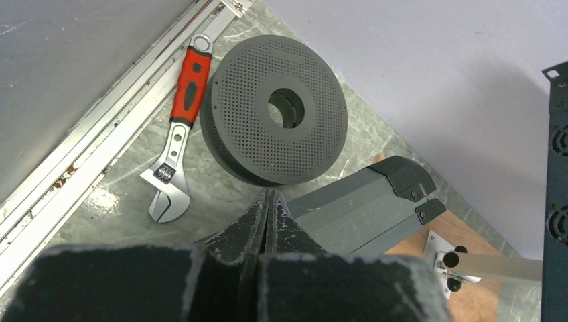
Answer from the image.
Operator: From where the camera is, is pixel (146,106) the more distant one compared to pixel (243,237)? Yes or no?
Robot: Yes
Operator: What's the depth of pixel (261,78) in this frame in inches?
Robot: 14.5
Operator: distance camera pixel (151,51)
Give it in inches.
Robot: 15.5
